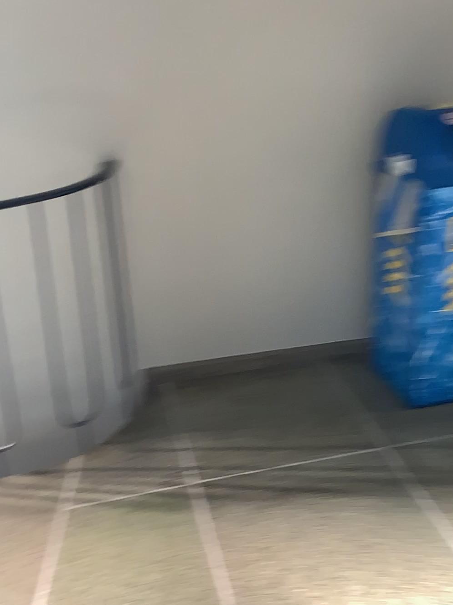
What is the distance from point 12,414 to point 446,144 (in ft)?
6.33

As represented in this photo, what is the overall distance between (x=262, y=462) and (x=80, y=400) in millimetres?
893

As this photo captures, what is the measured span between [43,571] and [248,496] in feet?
2.10

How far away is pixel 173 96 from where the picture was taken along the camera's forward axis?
2605 mm

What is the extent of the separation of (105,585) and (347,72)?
1.93 metres

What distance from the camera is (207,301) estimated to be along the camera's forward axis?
9.62 feet

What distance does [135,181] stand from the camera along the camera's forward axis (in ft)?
8.85

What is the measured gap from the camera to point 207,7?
98.9 inches

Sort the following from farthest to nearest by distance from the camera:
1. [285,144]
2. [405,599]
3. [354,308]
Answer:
[354,308], [285,144], [405,599]

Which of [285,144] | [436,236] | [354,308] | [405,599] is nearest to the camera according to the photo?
[405,599]

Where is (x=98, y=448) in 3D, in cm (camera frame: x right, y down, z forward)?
(-46, 52, 262)

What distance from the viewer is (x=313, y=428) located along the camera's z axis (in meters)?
2.62

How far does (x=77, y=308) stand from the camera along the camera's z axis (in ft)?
9.28

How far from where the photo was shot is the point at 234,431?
2.63m

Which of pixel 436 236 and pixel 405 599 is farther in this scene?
pixel 436 236

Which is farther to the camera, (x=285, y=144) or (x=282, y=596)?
(x=285, y=144)

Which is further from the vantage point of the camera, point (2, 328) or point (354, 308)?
point (354, 308)

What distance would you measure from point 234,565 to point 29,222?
1.41 meters

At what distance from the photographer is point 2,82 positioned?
2477 millimetres

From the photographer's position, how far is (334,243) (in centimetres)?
294

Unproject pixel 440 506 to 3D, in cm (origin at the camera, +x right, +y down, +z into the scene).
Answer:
(65, 62, 219)

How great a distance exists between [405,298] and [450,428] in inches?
19.4

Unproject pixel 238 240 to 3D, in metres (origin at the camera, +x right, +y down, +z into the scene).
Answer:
(0.05, -0.24, 2.86)
